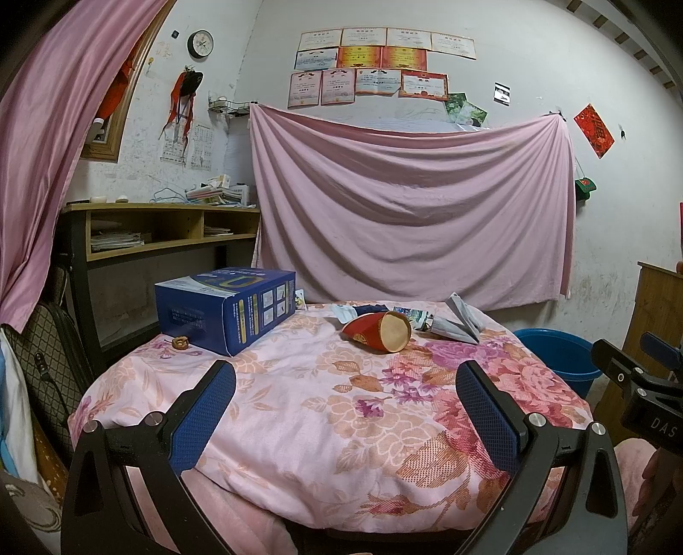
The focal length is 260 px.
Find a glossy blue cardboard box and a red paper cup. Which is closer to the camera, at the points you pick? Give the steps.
Glossy blue cardboard box: pixel (226, 308), depth ≈ 25.9 cm
Red paper cup: pixel (378, 331), depth ≈ 30.1 cm
Compare the depths: 25.9 < 30.1
Closer: glossy blue cardboard box
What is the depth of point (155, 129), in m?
0.797
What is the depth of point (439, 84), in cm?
104.9
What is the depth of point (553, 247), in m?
1.043
